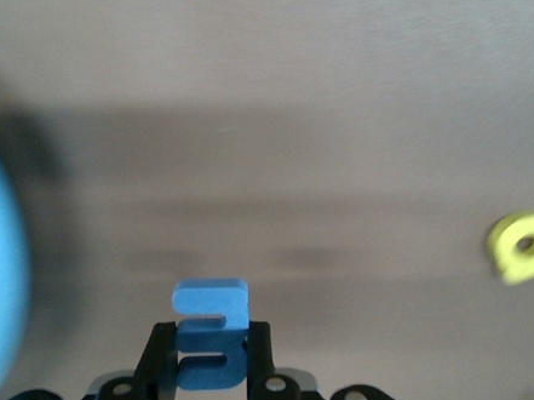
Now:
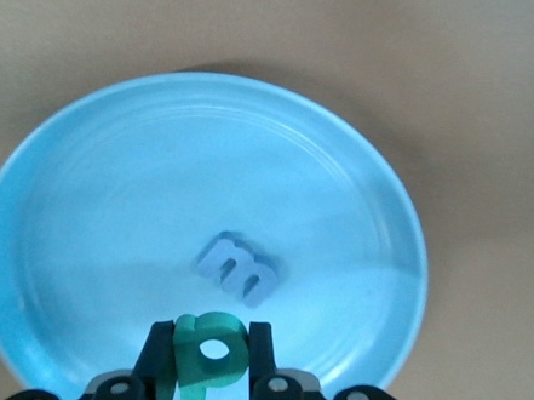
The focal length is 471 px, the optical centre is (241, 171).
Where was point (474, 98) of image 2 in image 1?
[118, 106]
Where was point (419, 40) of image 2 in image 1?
[61, 32]
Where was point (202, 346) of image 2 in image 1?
moved
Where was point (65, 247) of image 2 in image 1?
out of view
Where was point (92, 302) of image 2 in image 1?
out of view
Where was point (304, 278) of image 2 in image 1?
out of view
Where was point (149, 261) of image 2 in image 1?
out of view
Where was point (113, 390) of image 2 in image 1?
on the gripper
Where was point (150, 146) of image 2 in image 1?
out of view
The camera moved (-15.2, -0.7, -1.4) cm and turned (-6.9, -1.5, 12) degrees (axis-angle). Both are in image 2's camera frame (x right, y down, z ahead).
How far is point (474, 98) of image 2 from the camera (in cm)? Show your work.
In image 1: (118, 106)
Lens distortion: small
Corrected for the turn = (118, 106) rotated by (6.9, 1.5, -12) degrees = (112, 74)
Shift in x = 112 − 474 = -362 px
Pixels from centre = 112 − 241 = -129 px
Depth = (focal length × move right − pixels from centre × move ahead) / shift = (471 × (-15.2) − (-129) × (-1.4)) / (-362) = (-7159.2 − 180.6) / (-362) = -7339.8 / (-362) = 20.3 cm
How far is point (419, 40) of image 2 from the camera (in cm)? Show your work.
In image 1: (61, 32)
Lens distortion: small
Corrected for the turn = (61, 32) rotated by (6.9, 1.5, -12) degrees = (37, 11)
Shift in x = 37 − 419 = -382 px
Pixels from centre = 37 − 241 = -204 px
Depth = (focal length × move right − pixels from centre × move ahead) / shift = (471 × (-15.2) − (-204) × (-1.4)) / (-382) = (-7159.2 − 285.6) / (-382) = -7444.8 / (-382) = 19.5 cm
